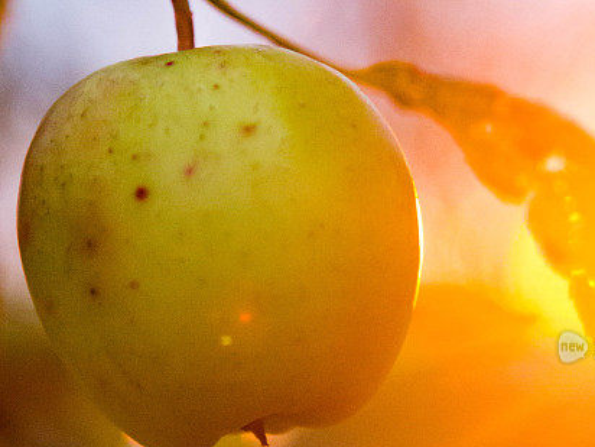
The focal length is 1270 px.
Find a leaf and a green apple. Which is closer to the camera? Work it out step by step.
Leaf: pixel (553, 190), depth: about 25.6 cm
Green apple: pixel (218, 243), depth: about 19.8 cm
Compare the depths: 19.8 < 25.6
Closer: green apple
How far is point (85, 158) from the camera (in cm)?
20.4
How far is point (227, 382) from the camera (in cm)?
20.7
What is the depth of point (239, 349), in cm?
20.4
